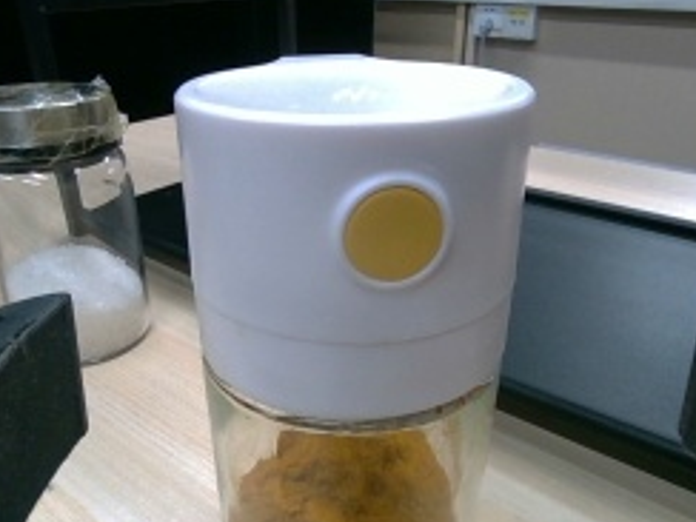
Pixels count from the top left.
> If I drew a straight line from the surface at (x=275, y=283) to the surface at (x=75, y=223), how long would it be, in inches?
about 7.3 inches
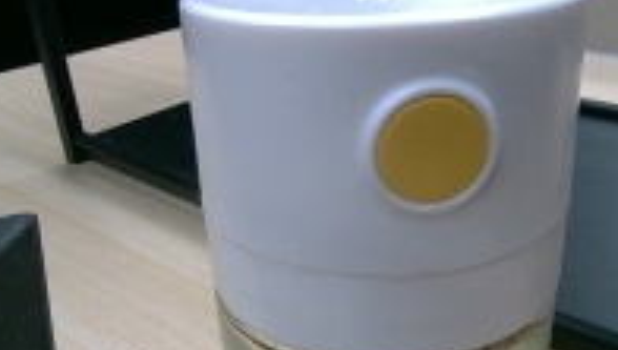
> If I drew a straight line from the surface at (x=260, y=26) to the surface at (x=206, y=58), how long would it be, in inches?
about 0.4 inches
